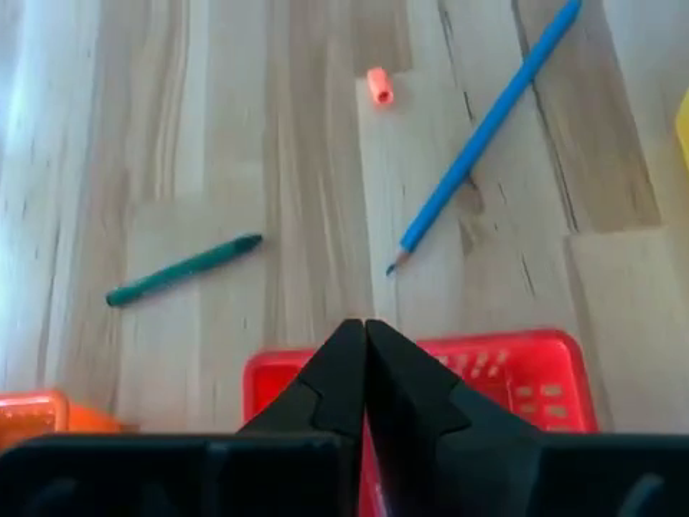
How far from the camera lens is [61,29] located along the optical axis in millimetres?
303

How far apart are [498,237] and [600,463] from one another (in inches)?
7.62

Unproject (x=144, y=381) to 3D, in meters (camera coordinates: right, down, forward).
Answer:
(-0.101, 0.062, 0.228)

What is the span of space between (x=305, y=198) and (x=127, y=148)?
11.6 centimetres

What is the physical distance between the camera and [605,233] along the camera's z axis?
0.213 meters

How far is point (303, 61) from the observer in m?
0.265

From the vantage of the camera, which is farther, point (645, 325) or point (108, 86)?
point (108, 86)

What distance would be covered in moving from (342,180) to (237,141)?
0.215 ft

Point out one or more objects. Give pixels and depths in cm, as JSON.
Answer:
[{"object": "green crayon", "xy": [184, 270], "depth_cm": 23.7}, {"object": "eraser", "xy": [378, 88], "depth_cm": 24.9}, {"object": "blue pencil", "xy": [483, 137], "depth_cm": 23.2}]

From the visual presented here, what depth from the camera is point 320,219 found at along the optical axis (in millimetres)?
237

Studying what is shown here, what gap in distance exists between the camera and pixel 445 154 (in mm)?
236

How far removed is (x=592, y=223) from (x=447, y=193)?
0.066m

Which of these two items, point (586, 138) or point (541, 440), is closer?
point (541, 440)

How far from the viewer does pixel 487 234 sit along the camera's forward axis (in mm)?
221

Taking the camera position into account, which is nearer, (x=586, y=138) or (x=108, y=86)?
(x=586, y=138)

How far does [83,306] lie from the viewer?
24.5 centimetres

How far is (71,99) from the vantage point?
28.5 cm

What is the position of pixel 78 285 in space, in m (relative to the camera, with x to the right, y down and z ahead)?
(-0.146, 0.015, 0.249)
